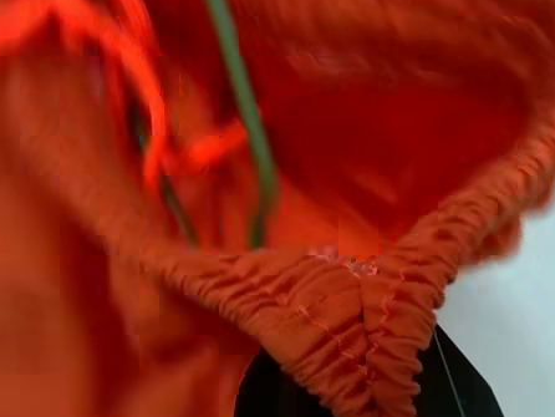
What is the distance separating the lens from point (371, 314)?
0.198 feet

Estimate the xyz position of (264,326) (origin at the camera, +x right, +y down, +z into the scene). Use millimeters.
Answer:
(-2, 15, 60)

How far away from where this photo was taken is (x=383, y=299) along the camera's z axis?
61 mm

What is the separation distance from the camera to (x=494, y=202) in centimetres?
6.6

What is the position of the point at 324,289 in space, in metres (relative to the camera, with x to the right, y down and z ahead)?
(0.006, 0.010, 0.062)

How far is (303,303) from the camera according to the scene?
6.1cm

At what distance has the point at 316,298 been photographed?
2.40 inches

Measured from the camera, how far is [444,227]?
0.065m

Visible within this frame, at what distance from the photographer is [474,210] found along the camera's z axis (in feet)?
0.215

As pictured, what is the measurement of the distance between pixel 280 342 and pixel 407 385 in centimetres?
1.6

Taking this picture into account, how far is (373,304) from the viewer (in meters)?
0.061

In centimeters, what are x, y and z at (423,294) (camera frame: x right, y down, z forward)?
(1.9, 1.1, 6.3)

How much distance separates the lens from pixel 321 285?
62 mm

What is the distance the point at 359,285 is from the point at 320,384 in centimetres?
1.3

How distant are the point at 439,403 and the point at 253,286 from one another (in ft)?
0.089

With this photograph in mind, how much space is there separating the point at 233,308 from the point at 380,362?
20mm

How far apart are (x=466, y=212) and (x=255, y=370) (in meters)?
0.035
